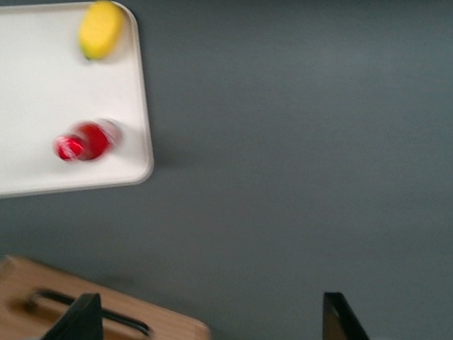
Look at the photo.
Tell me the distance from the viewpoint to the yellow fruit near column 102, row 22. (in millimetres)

499 mm

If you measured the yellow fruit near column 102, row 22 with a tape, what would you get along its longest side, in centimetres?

8.3 cm

